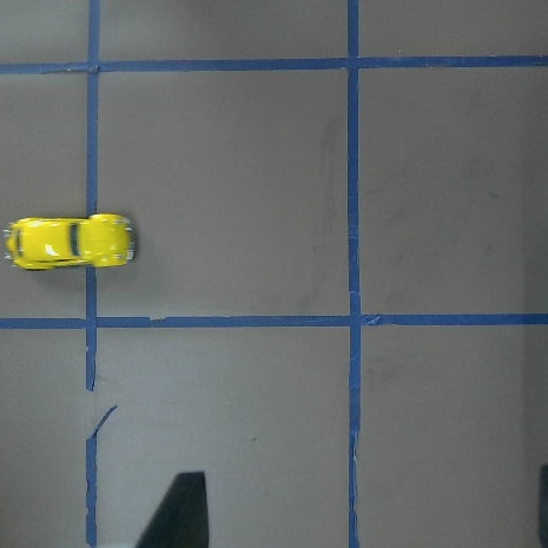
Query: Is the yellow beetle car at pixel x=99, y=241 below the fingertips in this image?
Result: No.
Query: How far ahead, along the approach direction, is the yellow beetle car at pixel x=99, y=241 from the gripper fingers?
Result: About 33.5 centimetres along the axis.
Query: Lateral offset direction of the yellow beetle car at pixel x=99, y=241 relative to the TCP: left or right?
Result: left
